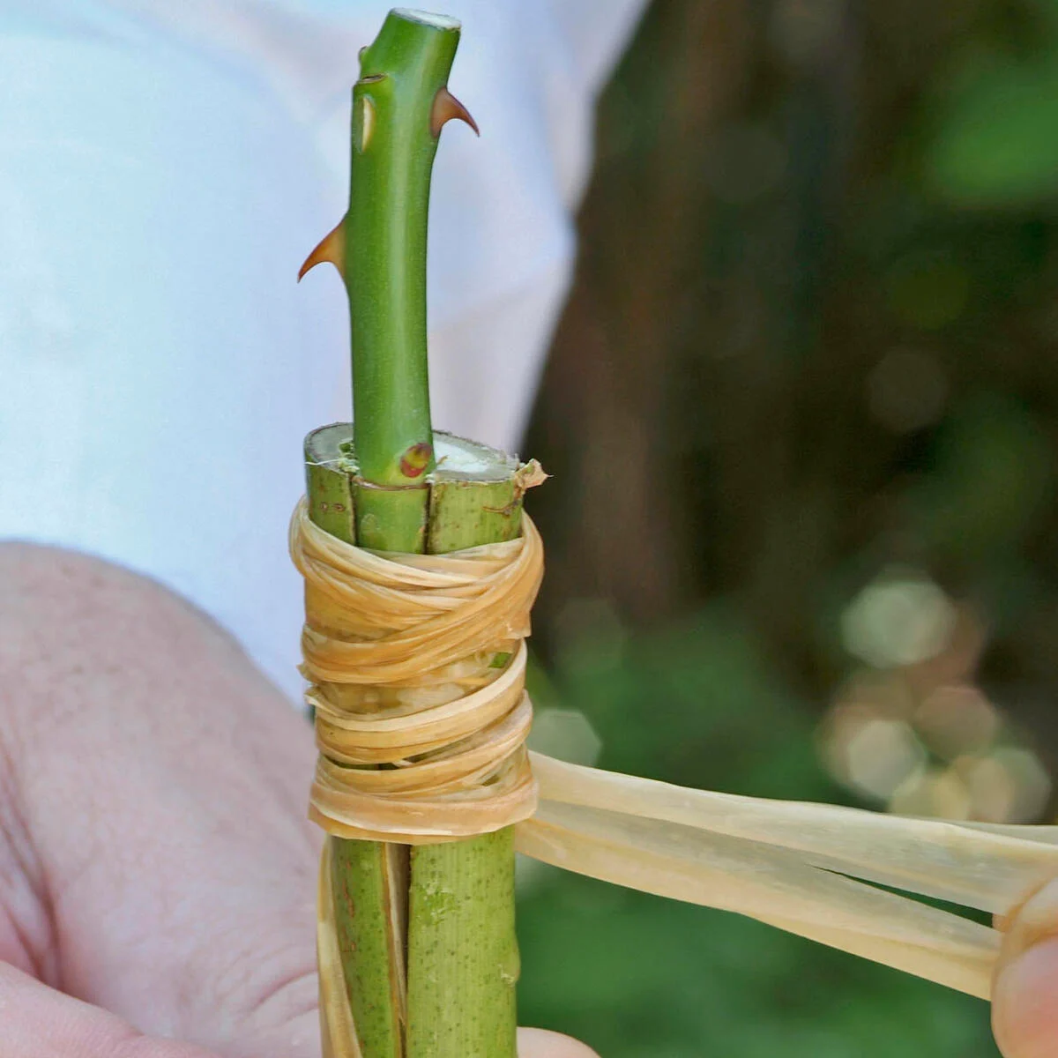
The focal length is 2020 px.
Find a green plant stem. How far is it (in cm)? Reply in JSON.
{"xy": [393, 270], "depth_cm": 17.6}
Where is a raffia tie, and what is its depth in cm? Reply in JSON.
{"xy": [417, 687], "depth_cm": 19.1}
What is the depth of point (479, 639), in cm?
19.0
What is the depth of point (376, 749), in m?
0.19
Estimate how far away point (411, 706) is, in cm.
19.1
